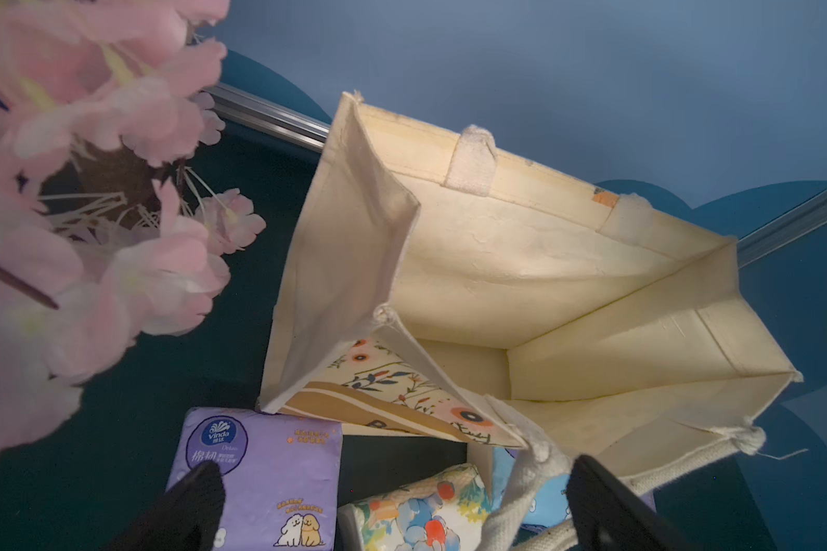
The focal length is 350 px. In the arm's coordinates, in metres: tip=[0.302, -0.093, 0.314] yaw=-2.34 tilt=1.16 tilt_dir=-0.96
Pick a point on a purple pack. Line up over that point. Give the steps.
Purple pack: pixel (260, 467)
Spot straight below the gripper: (278, 502)
Offset right in the picture ≈ -0.018 m
Offset up in the picture ≈ 0.022 m
Picture right, in the arm's axes = (cos(yaw), sin(yaw)) = (cos(-2.34), sin(-2.34)) = (-0.696, -0.718)
Picture up, in the arm's axes = (-sin(yaw), cos(yaw)) = (0.718, -0.696)
Move = offset right × picture right + offset up × picture up = -0.018 × (-0.696, -0.718) + 0.022 × (0.718, -0.696) = (0.028, -0.002) m
Goal = tip + move = (0.302, -0.093) + (0.028, -0.002) = (0.330, -0.095) m
Length of the move = √(0.028² + (-0.002)²) = 0.028 m
Lined up already (within 0.02 m)? 0.028 ≥ 0.02, so no
